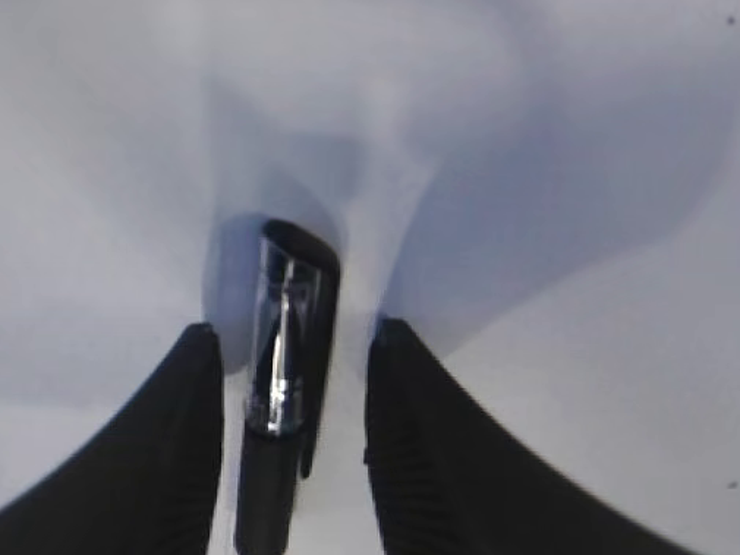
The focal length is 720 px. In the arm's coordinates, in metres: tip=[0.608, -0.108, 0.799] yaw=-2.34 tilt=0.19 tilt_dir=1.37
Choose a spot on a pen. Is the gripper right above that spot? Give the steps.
Pen: pixel (282, 382)
Spot straight below the gripper: (288, 342)
Gap right in the picture ≈ -0.001 m
Gap up in the picture ≈ -0.002 m
Picture right, in the arm's axes = (cos(yaw), sin(yaw)) = (cos(-2.34), sin(-2.34)) = (-0.696, -0.718)
Picture up, in the arm's axes = (-sin(yaw), cos(yaw)) = (0.718, -0.696)
Move = gap right × picture right + gap up × picture up = -0.001 × (-0.696, -0.718) + (-0.002) × (0.718, -0.696) = (-0.001, 0.002) m
New position = tip + move = (0.608, -0.108) + (-0.001, 0.002) = (0.607, -0.106) m
Length of the move = √((-0.001)² + 0.002²) = 0.002 m
Lined up (within 0.02 m)? 0.002 < 0.02, so yes
